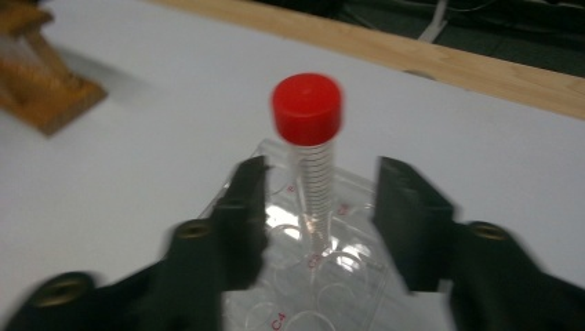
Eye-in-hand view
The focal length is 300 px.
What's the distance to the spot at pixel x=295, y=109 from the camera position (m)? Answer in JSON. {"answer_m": 0.080}
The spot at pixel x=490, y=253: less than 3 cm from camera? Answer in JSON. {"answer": false}
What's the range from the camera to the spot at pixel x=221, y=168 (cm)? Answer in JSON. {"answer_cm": 23.3}
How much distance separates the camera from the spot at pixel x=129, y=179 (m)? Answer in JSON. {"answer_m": 0.232}
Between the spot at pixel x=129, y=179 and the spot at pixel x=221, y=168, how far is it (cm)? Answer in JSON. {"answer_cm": 7.3}
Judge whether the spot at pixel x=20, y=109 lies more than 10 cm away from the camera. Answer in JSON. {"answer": true}
